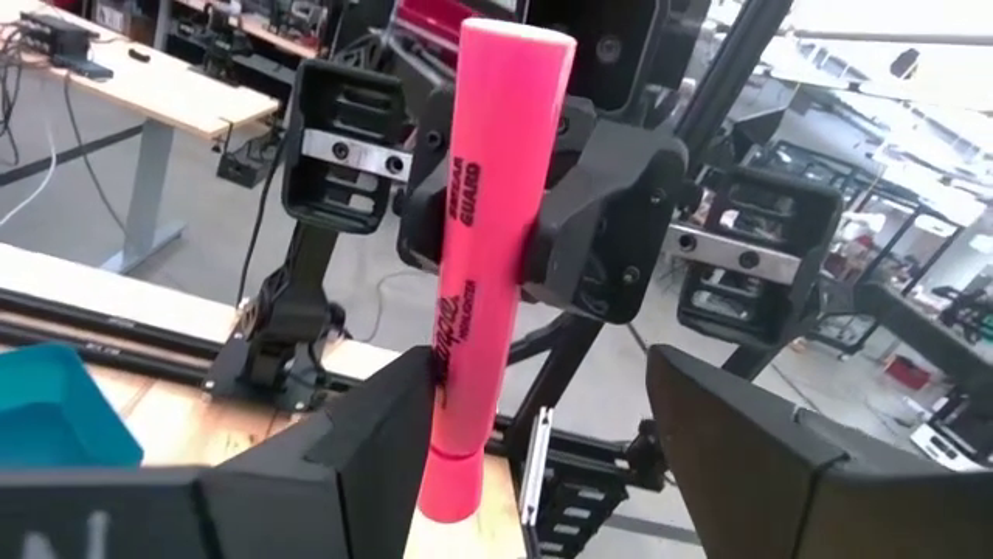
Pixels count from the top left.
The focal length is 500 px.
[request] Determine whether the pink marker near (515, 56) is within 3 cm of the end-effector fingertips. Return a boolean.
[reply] false
